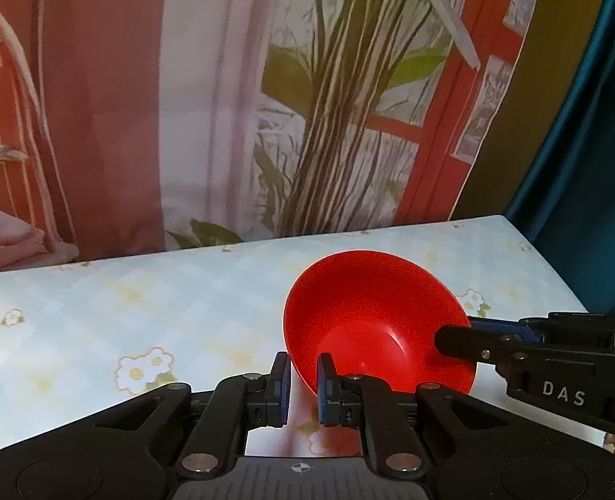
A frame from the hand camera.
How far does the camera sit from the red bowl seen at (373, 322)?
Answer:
Looks like 23.0 cm.
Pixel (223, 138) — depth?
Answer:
32.5 cm or so.
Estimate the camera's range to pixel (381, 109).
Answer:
It's about 34.6 cm away.
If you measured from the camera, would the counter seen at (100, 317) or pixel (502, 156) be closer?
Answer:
Going with the counter seen at (100, 317).
